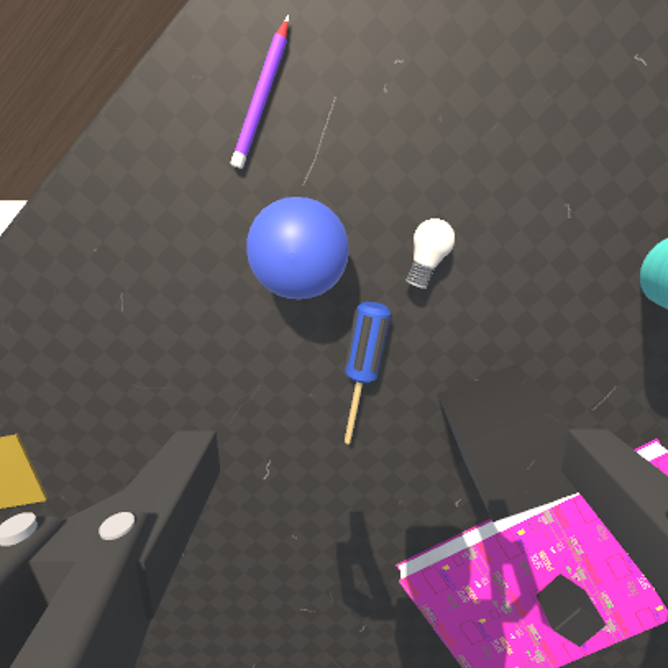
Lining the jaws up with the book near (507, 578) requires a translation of one hundred thirteen millimetres right and two hundred twenty-eight millimetres down.
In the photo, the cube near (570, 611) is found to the right of the gripper.
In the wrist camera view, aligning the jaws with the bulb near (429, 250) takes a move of thirty-eight millimetres right and twenty-five millimetres up.
